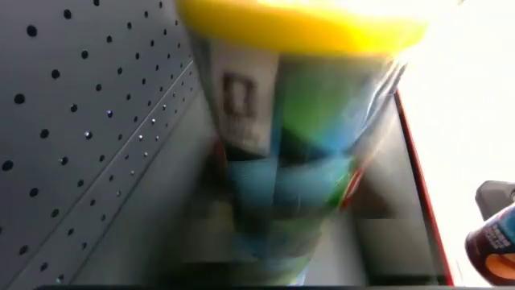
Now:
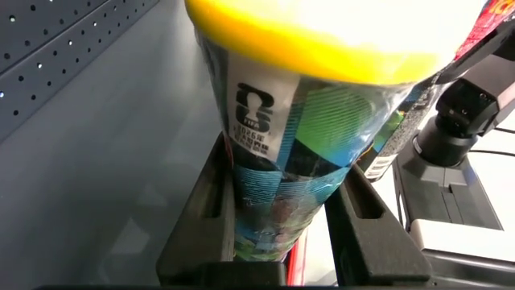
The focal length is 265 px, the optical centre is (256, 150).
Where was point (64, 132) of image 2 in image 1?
[157, 241]
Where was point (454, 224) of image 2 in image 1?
out of view
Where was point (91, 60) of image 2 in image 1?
[168, 135]
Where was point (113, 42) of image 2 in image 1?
[186, 110]
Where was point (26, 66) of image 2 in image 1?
[116, 162]
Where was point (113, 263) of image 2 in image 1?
out of view
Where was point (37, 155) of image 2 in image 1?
[131, 279]
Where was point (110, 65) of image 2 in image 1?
[190, 141]
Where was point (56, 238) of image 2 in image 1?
out of view
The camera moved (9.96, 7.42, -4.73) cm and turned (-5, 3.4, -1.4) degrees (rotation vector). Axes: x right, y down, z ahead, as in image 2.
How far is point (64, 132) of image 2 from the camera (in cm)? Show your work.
Match in image 1: (157, 241)
Lens distortion: small
With the camera's turn undone = (157, 241) rotated by (5, -3.4, 1.4) degrees = (140, 215)
Shift in y = 215 - 132 = 83 px
Pixels from centre = 215 - 150 = 65 px
Depth = (focal length × move down - pixels from centre × move ahead) / shift = (265 × 7.42 - 65 × (-4.73)) / 83 = (1966.3 - (-307.45)) / 83 = 2273.75 / 83 = 27.4 cm
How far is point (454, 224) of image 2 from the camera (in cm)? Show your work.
Match in image 1: out of view, so can't triangulate
Depth by eye ≈ 41.2 cm
